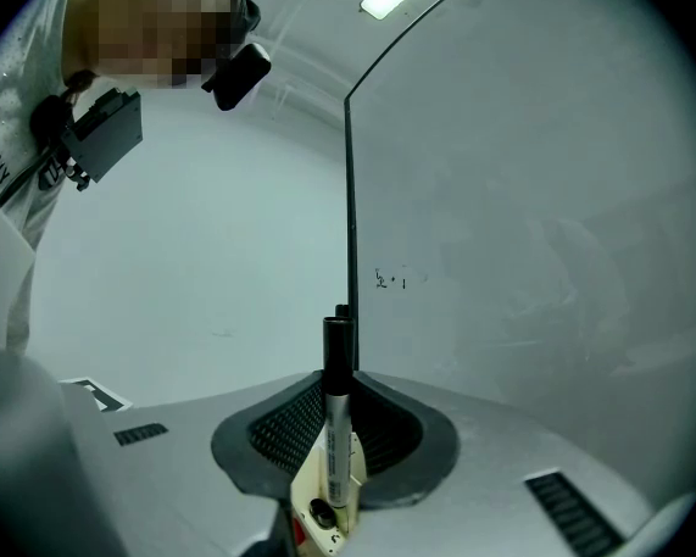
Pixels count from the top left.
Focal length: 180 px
Is the whiteboard marker at (x=335, y=429) nearer to the camera than point (x=417, y=352), or the other way round?

the whiteboard marker at (x=335, y=429)

I'd like to know the distance between point (x=230, y=315) and the whiteboard marker at (x=335, y=429). A rough figure will do.

983 millimetres

Find the distance between point (x=252, y=295) and the camera. A rough figure will do.

953 millimetres

Depth order question: does point (x=237, y=344) come after point (x=269, y=200) going away from the camera?

no

Estimate the distance from the camera to point (x=230, y=315). A rough figure will do.

855 millimetres

How far is point (x=315, y=429) from where the picture was taken? A rough figure will do.

83 millimetres

